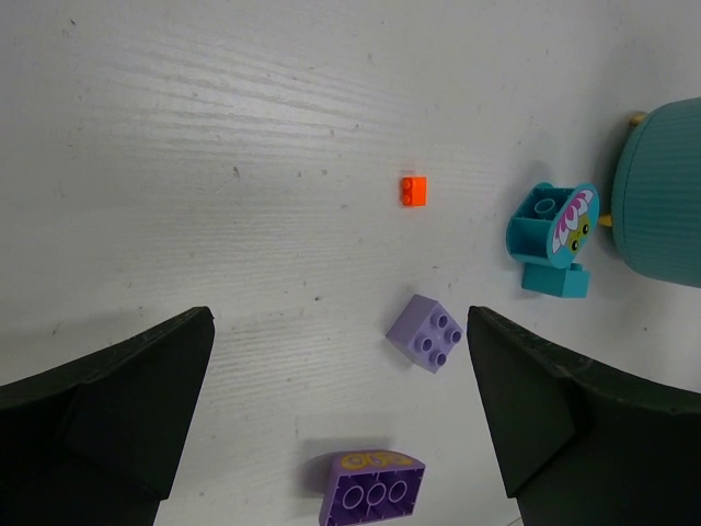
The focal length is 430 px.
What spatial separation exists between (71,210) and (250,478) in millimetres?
149

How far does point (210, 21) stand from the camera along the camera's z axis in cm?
16.9

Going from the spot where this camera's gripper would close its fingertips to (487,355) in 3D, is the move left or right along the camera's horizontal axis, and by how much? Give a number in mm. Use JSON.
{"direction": "right", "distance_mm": 46}

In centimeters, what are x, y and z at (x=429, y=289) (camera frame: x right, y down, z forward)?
(4.6, 1.3, 26.0)

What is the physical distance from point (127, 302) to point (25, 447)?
0.111 m

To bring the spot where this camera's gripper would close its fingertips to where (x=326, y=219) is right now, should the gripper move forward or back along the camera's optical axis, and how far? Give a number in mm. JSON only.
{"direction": "forward", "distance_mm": 64}

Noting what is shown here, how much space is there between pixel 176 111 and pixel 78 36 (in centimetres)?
3.8

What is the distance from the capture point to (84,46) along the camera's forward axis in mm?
148

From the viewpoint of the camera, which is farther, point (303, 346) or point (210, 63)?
point (303, 346)

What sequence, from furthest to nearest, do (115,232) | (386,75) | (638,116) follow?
(638,116) > (386,75) > (115,232)

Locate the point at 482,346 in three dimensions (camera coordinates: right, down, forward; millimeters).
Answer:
(40, 24, 134)

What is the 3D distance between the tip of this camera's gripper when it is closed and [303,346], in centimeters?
7.6

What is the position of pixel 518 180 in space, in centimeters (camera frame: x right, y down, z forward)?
(11.1, -6.0, 28.7)

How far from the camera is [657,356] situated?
1.529 ft

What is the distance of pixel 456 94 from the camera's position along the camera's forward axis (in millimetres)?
245

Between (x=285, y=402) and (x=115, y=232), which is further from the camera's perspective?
(x=285, y=402)

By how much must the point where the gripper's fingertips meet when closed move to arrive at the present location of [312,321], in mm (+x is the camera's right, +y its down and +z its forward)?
(-15, 10, 69)

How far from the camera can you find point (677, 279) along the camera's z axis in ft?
1.068

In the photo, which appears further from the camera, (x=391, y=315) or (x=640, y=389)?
(x=391, y=315)

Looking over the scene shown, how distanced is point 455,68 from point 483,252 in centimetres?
11.3

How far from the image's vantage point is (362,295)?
0.233 m

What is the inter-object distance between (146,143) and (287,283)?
0.085 m

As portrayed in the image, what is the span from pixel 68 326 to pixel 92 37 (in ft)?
0.344

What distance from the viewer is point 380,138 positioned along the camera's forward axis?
222 mm

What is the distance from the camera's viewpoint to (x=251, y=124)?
185mm

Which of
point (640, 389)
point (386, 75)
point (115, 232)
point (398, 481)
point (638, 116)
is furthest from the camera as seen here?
point (638, 116)

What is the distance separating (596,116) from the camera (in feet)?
1.067
